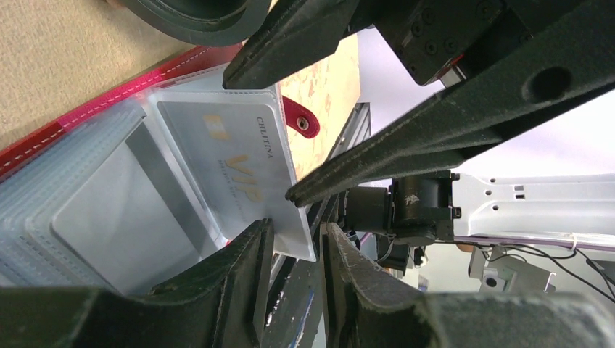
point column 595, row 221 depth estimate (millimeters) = 307
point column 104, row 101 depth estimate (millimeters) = 112
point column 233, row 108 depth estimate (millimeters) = 114
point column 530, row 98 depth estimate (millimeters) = 78
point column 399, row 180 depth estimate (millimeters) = 409
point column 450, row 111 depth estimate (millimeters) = 86
